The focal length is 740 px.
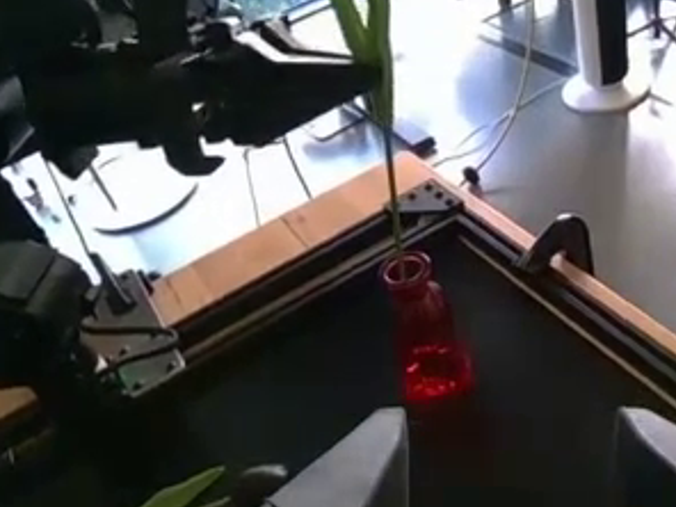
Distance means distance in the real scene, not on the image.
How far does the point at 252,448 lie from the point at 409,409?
0.416 ft

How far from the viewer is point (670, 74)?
2560 mm

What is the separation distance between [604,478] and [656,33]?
2.781 m

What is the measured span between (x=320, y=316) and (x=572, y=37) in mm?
2683

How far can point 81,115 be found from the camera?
450 millimetres

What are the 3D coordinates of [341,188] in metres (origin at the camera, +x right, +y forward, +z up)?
(0.007, 0.843, 0.071)

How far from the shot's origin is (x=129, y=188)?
292.2 cm

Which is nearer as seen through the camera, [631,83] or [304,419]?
[304,419]

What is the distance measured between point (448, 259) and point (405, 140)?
209.0 cm

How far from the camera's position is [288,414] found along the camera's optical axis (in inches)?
23.73

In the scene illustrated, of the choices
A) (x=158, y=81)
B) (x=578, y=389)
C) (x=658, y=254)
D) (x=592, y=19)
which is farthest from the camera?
(x=592, y=19)

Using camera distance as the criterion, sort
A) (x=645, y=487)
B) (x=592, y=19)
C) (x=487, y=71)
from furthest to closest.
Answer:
(x=487, y=71) > (x=592, y=19) > (x=645, y=487)

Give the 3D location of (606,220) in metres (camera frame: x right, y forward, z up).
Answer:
(0.767, 2.048, 0.097)

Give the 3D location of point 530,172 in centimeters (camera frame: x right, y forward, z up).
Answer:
(62.3, 234.9, 26.1)

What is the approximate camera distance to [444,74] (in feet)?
10.142

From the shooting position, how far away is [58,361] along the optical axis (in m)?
0.592

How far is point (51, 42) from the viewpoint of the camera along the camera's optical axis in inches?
17.13

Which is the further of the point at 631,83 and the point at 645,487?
the point at 631,83

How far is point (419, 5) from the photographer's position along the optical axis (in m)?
3.701

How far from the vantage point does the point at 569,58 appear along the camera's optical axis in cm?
286.9

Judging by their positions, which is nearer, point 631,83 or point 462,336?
point 462,336

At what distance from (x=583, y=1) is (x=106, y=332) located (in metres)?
2.201

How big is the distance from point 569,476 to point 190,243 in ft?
7.117
